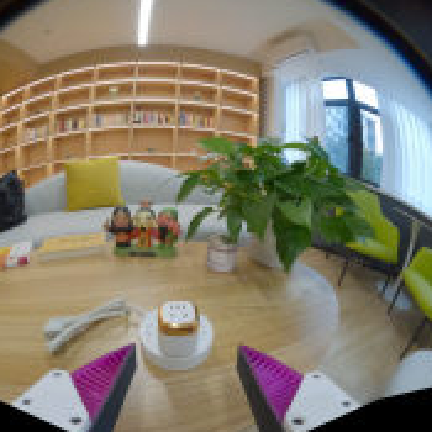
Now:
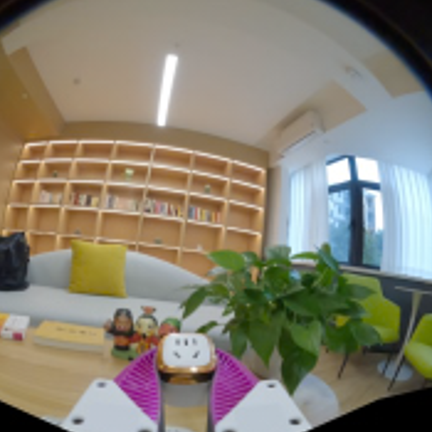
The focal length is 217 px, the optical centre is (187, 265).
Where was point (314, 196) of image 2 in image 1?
[310, 107]
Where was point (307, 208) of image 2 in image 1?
[303, 116]
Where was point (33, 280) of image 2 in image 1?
[31, 211]
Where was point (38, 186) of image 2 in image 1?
[21, 127]
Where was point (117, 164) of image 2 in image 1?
[100, 85]
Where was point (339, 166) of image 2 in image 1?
[336, 84]
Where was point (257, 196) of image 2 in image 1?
[251, 102]
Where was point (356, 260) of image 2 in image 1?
[354, 173]
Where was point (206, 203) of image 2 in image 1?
[197, 109]
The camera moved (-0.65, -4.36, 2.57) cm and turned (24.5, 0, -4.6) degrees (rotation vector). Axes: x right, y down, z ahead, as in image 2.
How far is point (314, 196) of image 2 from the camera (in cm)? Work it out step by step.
Same point in image 1: (310, 107)
Lens distortion: too large to triangulate
Depth by eye: about 243.3 cm
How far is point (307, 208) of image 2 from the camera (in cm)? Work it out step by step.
Same point in image 1: (303, 116)
Lens distortion: too large to triangulate
Depth by eye: about 259.1 cm
